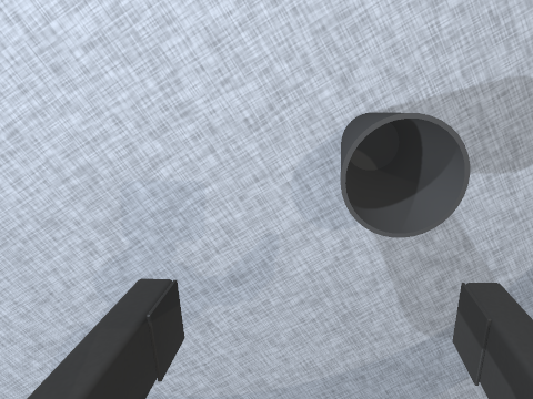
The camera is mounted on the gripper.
[request] Is the gripper lined up with the cup to within 4.4 cm?
[reply] No
[request] Across and up/down, how far is the spot at (x=309, y=344) from where the TCP is pointing in centimeters?
[reply] 1.2 cm to the left / 21.6 cm down
[request] What's the approach-axis offset to the cup from the fingertips in centimeters?
[reply] 20.1 cm
[request] fingertips to the spot at (x=309, y=344), forward component along the tool axis only in centimeters?
[reply] 23.9 cm
